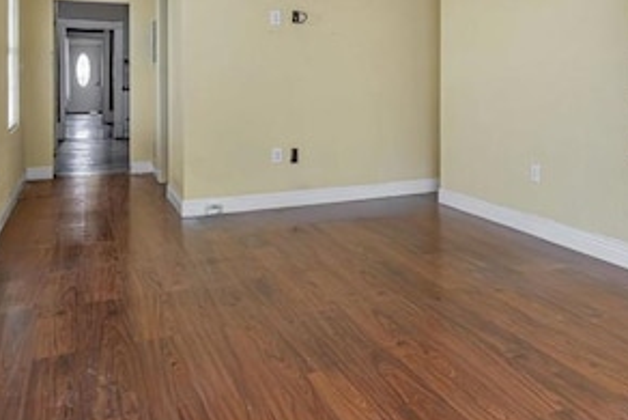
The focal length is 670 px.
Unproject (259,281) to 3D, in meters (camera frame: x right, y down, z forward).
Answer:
(-0.27, 0.36, 3.72)

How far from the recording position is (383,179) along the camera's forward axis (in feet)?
19.4

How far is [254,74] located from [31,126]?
3.03 metres

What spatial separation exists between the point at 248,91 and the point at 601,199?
9.51ft

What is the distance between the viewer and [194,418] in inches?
92.1

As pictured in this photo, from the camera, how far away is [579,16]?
3733 mm

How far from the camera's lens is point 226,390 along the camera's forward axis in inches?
99.1

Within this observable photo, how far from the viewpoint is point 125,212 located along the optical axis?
18.6ft

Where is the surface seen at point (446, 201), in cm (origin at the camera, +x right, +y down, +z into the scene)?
(110, -8, 547)

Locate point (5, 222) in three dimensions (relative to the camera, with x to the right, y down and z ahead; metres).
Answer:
(-2.18, 0.05, 5.27)

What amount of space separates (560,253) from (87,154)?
7.25m

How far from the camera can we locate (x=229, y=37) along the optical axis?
17.3 ft

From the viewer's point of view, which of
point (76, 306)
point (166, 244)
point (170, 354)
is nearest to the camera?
point (170, 354)

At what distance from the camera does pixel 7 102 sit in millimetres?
5442

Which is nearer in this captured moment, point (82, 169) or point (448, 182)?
point (448, 182)

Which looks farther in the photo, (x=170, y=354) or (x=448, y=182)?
(x=448, y=182)

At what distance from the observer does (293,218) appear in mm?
5191

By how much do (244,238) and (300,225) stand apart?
1.58 ft

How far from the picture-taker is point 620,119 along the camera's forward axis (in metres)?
3.51

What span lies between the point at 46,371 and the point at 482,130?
331 cm

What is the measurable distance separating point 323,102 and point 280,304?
2.67 m

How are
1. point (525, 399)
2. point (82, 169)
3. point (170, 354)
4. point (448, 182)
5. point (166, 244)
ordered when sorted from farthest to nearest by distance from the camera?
point (82, 169), point (448, 182), point (166, 244), point (170, 354), point (525, 399)

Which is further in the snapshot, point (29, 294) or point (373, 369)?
point (29, 294)
